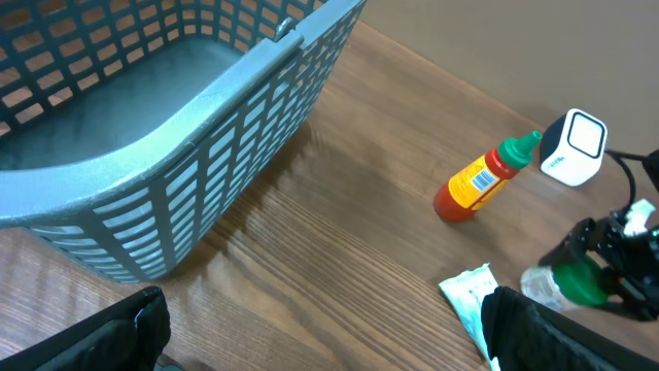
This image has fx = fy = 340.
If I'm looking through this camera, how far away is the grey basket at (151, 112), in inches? 17.0 inches.
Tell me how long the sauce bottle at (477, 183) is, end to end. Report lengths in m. 0.177 meters.
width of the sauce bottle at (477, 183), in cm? 4.7 centimeters.
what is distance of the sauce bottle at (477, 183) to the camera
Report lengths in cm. 44.2 centimeters.
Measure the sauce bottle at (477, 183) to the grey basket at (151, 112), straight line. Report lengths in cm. 43.7 centimeters.
